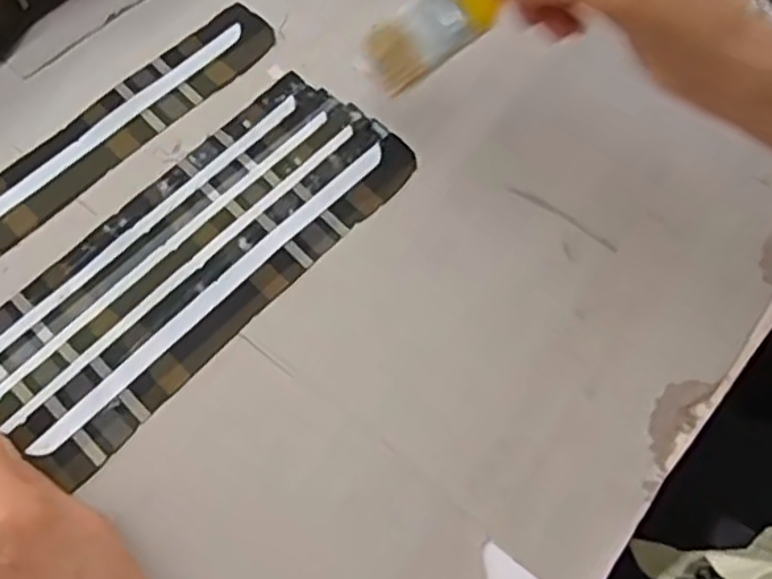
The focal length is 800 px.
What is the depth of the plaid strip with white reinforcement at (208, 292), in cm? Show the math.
Edges: (40, 468), (397, 137)
Physical size ≈ 24.6 cm
Apparent size = √((397 - 40)² + (468 - 137)²) = 487 px
Distance from the camera = focal length · physical size / apparent size = 800 · 24.6 / 487 = 40.4 cm
